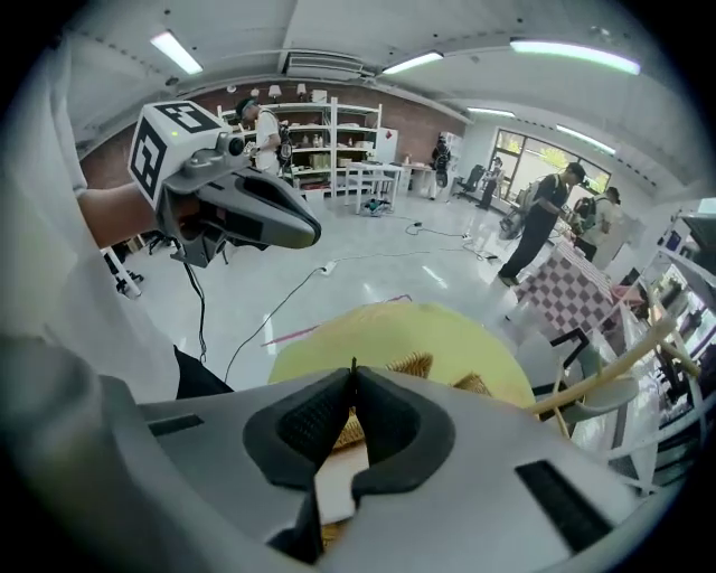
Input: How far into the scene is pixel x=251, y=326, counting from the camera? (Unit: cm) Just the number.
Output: 117.6
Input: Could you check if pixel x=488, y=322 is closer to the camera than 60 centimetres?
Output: no
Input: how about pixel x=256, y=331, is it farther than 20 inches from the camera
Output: yes
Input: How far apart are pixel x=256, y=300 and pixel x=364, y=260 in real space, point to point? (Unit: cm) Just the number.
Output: 114.6
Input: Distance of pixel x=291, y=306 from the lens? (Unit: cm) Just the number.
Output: 134.6
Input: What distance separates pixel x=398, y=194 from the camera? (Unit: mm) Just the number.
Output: 3982
